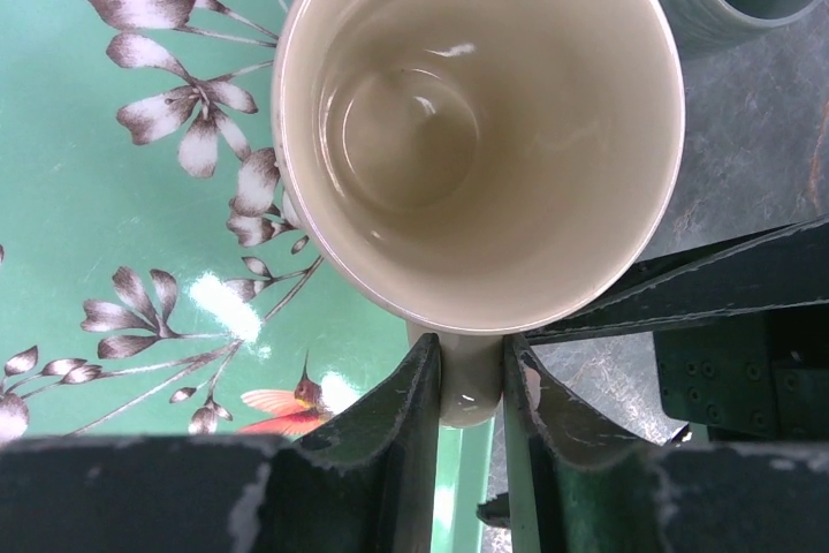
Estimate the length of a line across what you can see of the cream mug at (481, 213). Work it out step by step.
Real span ≈ 7.3 cm
Endpoints: (298, 213), (662, 213)
Apparent span = 662 - 298 = 364 px
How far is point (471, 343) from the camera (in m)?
0.13
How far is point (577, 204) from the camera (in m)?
0.12
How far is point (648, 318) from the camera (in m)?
0.14
